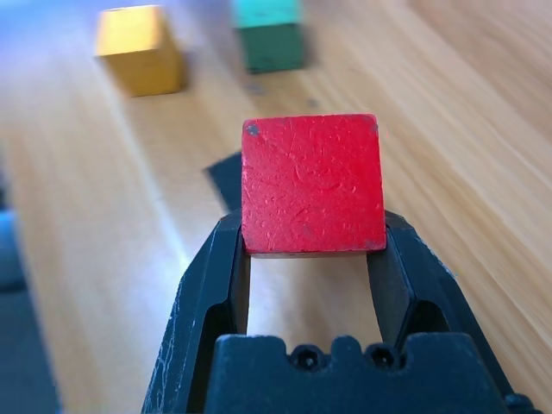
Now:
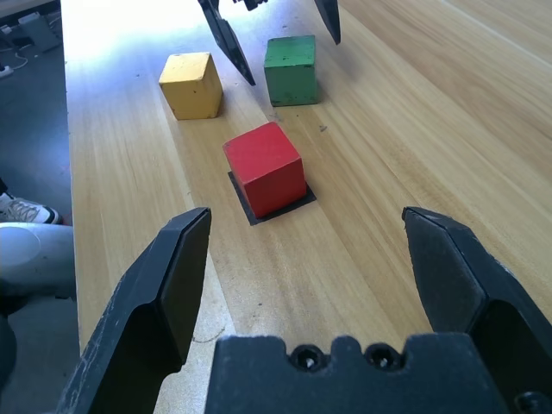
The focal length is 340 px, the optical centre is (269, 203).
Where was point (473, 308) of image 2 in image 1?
on the gripper
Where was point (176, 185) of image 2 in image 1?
[142, 189]
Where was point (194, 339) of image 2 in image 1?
hidden
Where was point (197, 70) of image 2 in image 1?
[150, 35]
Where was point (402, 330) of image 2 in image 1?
hidden
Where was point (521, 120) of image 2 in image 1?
[541, 83]
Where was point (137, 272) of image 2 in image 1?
on the gripper
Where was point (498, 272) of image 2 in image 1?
on the gripper
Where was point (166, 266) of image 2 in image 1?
on the gripper
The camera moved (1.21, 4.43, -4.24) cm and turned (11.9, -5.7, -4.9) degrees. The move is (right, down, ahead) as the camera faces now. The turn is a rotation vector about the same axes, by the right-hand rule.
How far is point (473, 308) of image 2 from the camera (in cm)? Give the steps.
In image 1: it moves with the camera, so can't triangulate
Depth ≈ 7.7 cm
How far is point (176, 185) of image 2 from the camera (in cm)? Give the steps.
In image 1: (142, 189)
Lens distortion: small
With the camera's turn undone = (142, 189) rotated by (-11.9, 5.7, 4.9) degrees = (177, 250)
Parallax in y = 250 - 185 = 65 px
Pixels from centre = 250 - 203 = 47 px
Depth = (focal length * move down - pixels from centre * move ahead) / parallax = (340 * 4.43 - 47 * (-4.24)) / 65 = (1506.2 - (-199.28)) / 65 = 1705.48 / 65 = 26.2 cm
